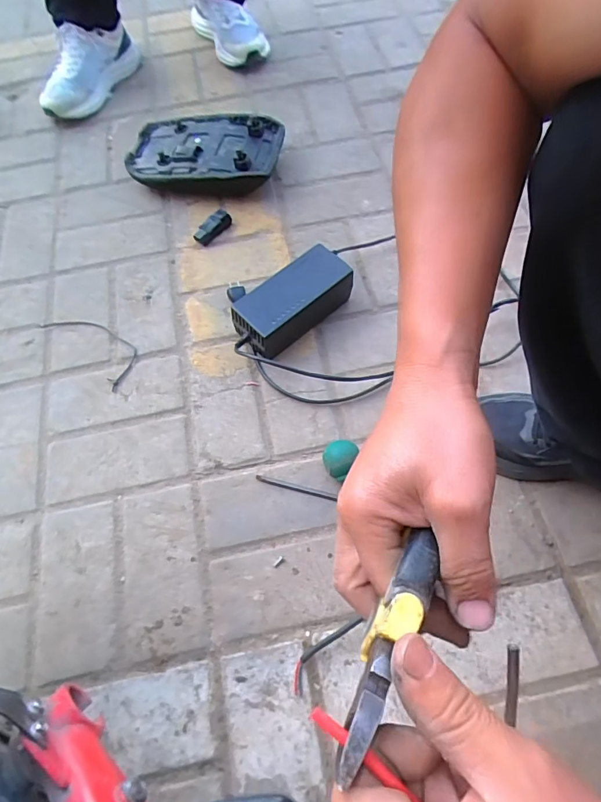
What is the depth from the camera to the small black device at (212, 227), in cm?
76.9
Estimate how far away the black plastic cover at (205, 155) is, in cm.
82.5
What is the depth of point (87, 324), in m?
0.684
